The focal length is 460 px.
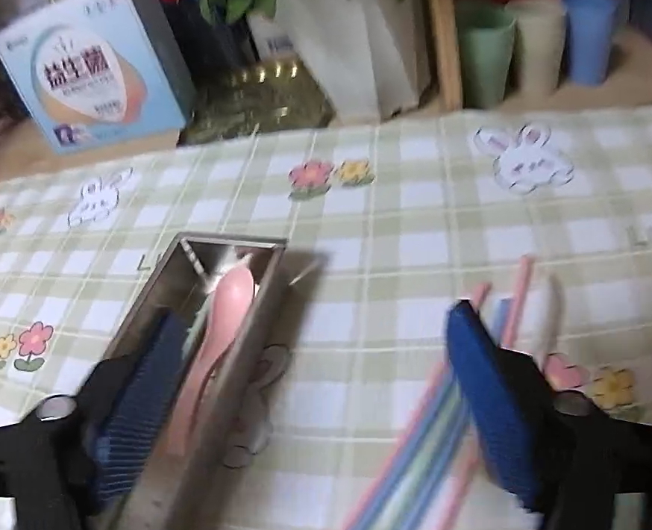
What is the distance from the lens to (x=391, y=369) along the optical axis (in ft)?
0.925

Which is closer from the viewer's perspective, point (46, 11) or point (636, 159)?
point (636, 159)

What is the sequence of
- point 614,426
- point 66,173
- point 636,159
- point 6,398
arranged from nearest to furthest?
point 614,426 → point 6,398 → point 636,159 → point 66,173

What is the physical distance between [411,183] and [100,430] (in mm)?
351

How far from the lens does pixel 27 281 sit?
41.5 cm

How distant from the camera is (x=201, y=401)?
289 millimetres

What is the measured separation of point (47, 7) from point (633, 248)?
0.723 metres

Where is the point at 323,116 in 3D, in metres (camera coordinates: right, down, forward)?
(-0.003, -0.178, 0.536)

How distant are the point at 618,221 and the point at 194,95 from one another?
1.885 ft

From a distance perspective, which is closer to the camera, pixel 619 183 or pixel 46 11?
pixel 619 183

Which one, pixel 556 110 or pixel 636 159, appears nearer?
pixel 636 159

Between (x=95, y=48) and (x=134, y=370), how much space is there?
592 mm

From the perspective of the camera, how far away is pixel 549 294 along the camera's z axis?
0.942 ft

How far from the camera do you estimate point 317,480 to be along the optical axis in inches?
9.58

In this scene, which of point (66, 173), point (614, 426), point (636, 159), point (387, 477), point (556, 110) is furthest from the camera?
point (66, 173)

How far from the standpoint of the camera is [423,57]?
0.473m

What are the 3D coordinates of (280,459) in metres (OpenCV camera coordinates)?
(-0.025, 0.116, 0.256)

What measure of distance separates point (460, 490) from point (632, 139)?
356mm

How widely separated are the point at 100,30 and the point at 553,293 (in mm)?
593

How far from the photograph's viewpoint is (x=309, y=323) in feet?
1.042

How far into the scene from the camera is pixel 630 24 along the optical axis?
0.555 meters

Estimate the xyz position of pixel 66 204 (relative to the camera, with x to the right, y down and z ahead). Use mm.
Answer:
(-317, -66, 498)

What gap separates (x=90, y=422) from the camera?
75mm
